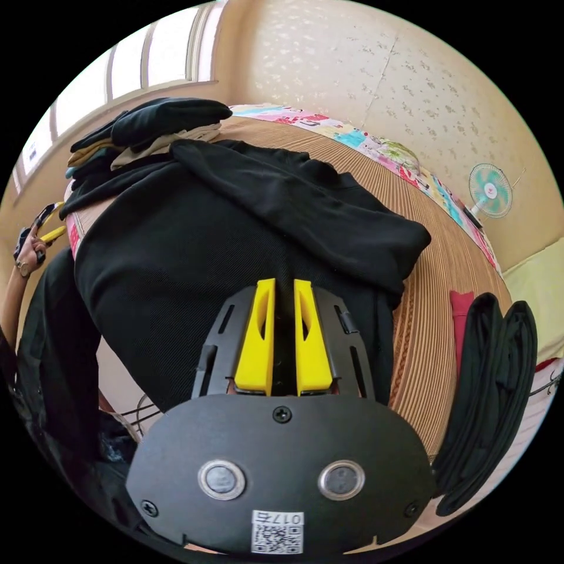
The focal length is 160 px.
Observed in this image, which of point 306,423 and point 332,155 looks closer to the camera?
point 306,423

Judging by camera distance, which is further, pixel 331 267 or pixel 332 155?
pixel 332 155

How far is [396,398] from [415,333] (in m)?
0.092

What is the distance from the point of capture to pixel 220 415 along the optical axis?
0.042 m

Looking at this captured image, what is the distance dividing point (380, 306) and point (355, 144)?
0.806 m

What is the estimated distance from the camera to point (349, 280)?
0.186 metres

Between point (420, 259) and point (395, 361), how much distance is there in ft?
0.696

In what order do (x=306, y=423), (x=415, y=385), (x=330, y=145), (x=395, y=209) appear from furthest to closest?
(x=330, y=145) > (x=395, y=209) > (x=415, y=385) > (x=306, y=423)

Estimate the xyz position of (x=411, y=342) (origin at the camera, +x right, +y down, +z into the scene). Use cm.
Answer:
(17.2, 7.5, 17.4)

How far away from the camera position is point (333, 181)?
27.2cm

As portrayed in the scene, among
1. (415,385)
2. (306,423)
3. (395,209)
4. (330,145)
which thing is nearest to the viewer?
(306,423)

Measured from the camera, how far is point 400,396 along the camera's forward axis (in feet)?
0.460

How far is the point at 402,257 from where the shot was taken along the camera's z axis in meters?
0.189

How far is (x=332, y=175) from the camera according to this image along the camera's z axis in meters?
0.268

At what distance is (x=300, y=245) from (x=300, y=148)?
39.3 centimetres

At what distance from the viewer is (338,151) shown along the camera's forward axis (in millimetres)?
427

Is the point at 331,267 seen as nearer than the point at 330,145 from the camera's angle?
Yes

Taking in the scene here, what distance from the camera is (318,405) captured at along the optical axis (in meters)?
0.046

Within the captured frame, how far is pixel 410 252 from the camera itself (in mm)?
188

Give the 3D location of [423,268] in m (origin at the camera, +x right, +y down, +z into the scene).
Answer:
(0.265, -0.033, 0.242)

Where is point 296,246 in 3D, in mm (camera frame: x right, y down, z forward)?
(16, -47, 190)

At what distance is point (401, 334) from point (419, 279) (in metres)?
0.119

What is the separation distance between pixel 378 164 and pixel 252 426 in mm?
780
